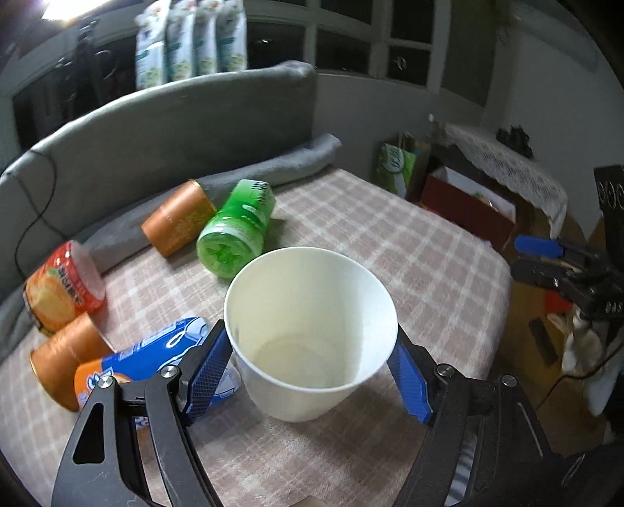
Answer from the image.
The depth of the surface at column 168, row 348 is 126 millimetres.
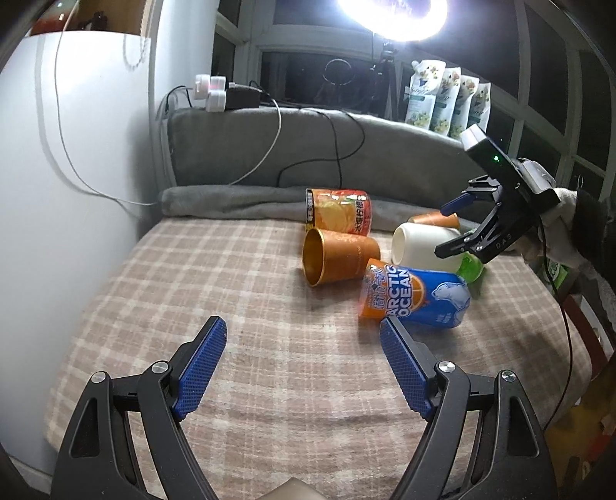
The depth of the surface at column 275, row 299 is 272 millimetres.
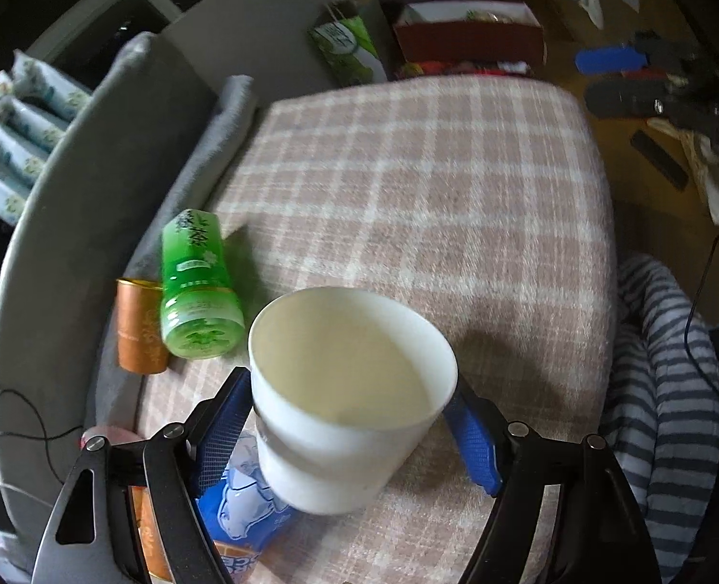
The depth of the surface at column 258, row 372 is 81 millimetres.
